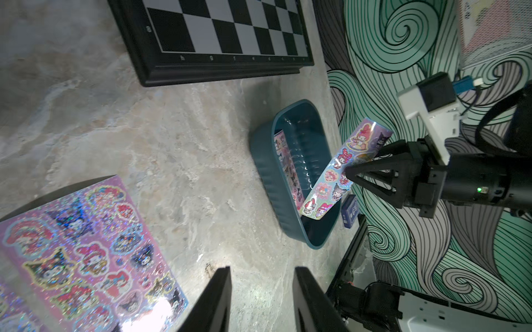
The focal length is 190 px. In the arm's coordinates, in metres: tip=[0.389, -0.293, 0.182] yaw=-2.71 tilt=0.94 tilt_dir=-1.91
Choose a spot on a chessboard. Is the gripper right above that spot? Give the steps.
Chessboard: pixel (191, 40)
Spot straight below the gripper: (160, 232)
Gap right in the picture ≈ 0.006 m
Gap up in the picture ≈ 0.210 m
Picture right, in the arm's axes = (cos(yaw), sin(yaw)) = (cos(-2.71), sin(-2.71)) = (-0.908, -0.418)
Picture up, in the arm's axes = (-sin(yaw), cos(yaw)) = (0.418, -0.908)
Move = gap right × picture right + gap up × picture up = 0.006 × (-0.908, -0.418) + 0.210 × (0.418, -0.908) = (0.082, -0.193) m
New position = tip + move = (0.389, -0.293) + (0.082, -0.193) = (0.471, -0.486) m
Length of the move = √(0.082² + (-0.193)²) = 0.210 m
Lined up (within 0.02 m)? 0.210 ≥ 0.02, so no
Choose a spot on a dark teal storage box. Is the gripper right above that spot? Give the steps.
Dark teal storage box: pixel (298, 120)
Spot straight below the gripper: (160, 232)
Gap right in the picture ≈ 0.246 m
Gap up in the picture ≈ 0.190 m
Picture right, in the arm's axes = (cos(yaw), sin(yaw)) = (cos(-2.71), sin(-2.71)) = (-0.908, -0.418)
Picture up, in the arm's axes = (-sin(yaw), cos(yaw)) = (0.418, -0.908)
Move = gap right × picture right + gap up × picture up = 0.246 × (-0.908, -0.418) + 0.190 × (0.418, -0.908) = (-0.144, -0.275) m
New position = tip + move = (0.389, -0.293) + (-0.144, -0.275) = (0.245, -0.568) m
Length of the move = √((-0.144)² + (-0.275)²) = 0.310 m
Lined up (within 0.02 m)? 0.310 ≥ 0.02, so no
